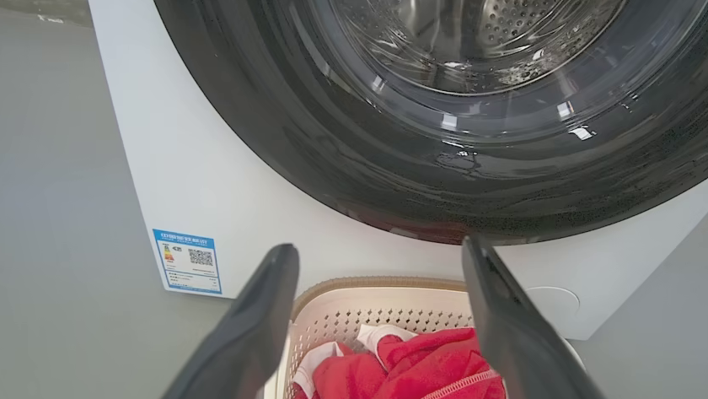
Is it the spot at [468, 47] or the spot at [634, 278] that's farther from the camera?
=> spot at [634, 278]
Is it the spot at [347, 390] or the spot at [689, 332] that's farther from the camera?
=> spot at [689, 332]
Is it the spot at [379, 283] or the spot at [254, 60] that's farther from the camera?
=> spot at [379, 283]
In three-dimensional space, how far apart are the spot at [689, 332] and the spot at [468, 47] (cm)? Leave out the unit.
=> 61
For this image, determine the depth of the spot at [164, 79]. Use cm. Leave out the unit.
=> 32
